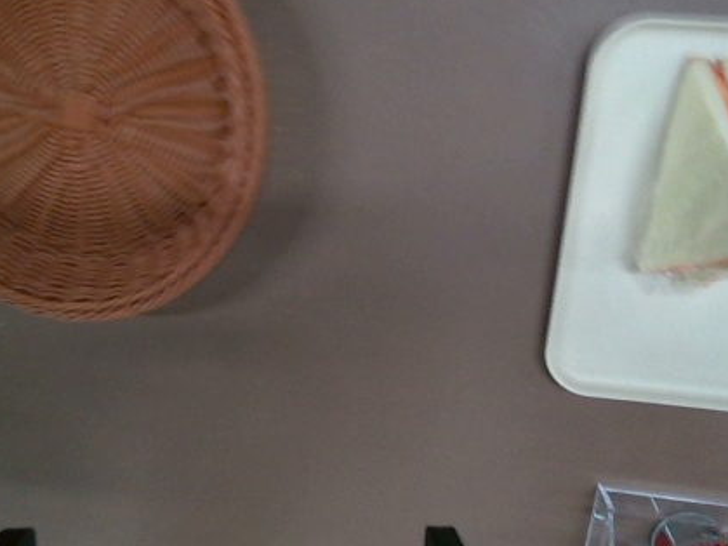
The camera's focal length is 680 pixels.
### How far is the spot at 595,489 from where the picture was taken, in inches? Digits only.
21.4

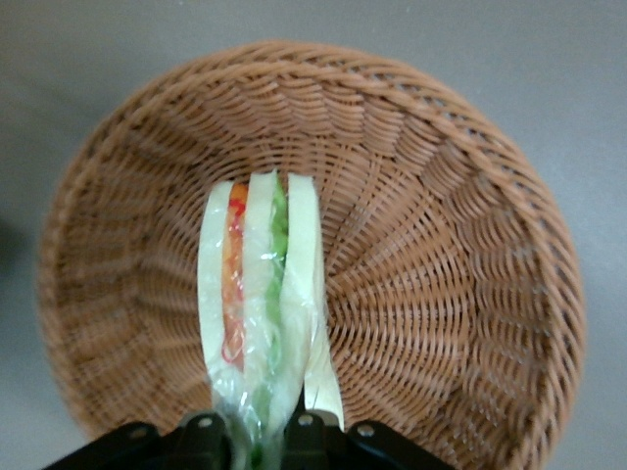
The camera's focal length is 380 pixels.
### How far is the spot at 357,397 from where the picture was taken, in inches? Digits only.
9.6

